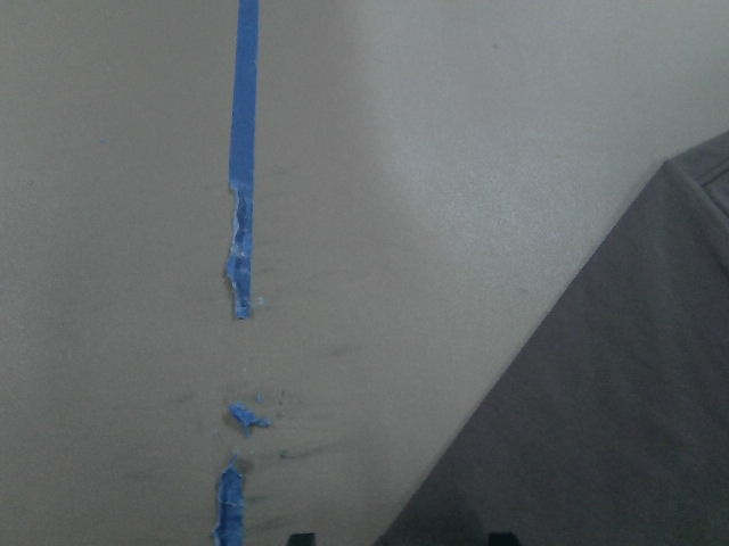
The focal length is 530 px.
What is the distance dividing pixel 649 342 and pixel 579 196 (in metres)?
0.067

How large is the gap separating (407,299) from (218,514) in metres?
0.093

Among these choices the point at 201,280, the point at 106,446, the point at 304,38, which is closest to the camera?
the point at 106,446

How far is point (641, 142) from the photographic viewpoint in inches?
9.49

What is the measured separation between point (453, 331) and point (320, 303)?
4.9cm

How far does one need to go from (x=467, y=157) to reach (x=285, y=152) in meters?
0.078

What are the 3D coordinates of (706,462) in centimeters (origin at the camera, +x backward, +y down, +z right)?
(-17.5, 6.2, 11.3)

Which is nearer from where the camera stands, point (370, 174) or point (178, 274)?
point (178, 274)

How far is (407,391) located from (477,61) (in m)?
0.168

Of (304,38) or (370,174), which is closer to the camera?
(370,174)

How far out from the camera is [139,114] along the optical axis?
22.5 cm

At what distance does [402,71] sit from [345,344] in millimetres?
139

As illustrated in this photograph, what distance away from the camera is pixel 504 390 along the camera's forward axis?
18.1cm

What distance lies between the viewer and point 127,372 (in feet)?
0.570

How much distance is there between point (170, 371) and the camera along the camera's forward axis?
0.175 m

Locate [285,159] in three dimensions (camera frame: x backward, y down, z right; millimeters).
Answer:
(-220, -48, -33)

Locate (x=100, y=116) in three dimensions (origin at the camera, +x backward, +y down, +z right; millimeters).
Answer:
(-223, -67, -111)

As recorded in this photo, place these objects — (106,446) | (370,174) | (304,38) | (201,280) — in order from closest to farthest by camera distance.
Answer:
1. (106,446)
2. (201,280)
3. (370,174)
4. (304,38)

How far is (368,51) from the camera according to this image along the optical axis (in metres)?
0.254

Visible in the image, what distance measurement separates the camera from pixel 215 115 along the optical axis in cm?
22.8

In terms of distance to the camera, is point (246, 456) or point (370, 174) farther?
point (370, 174)

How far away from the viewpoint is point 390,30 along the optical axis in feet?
0.862

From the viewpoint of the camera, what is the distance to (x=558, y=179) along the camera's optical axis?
227 mm
